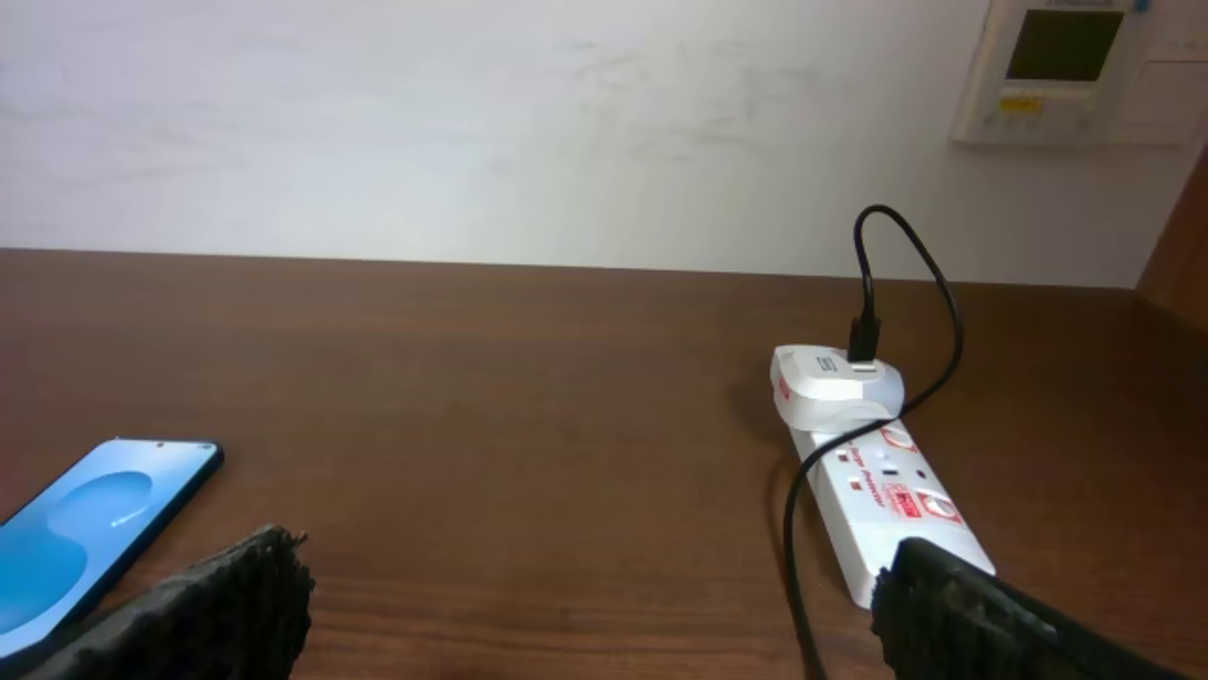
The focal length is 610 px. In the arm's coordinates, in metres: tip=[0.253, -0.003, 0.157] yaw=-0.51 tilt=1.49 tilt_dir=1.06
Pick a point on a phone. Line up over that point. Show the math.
Phone: at (82, 529)
Spot straight below the gripper: below the picture
Gap right in the picture ≈ -0.256 m
Gap up in the picture ≈ 0.148 m
Picture right, in the arm's axes = (cos(yaw), sin(yaw)) = (cos(-0.51), sin(-0.51)) = (0.873, -0.488)
Picture up, in the arm's axes = (-sin(yaw), cos(yaw)) = (0.488, 0.873)
Move = gap right × picture right + gap up × picture up = -0.256 × (0.873, -0.488) + 0.148 × (0.488, 0.873) = (-0.151, 0.254) m
Goal = tip + move = (0.253, -0.003) + (-0.151, 0.254) = (0.102, 0.251) m
Length of the move = √((-0.151)² + 0.254²) = 0.295 m
Lined up already (within 0.02 m)? 0.295 ≥ 0.02, so no
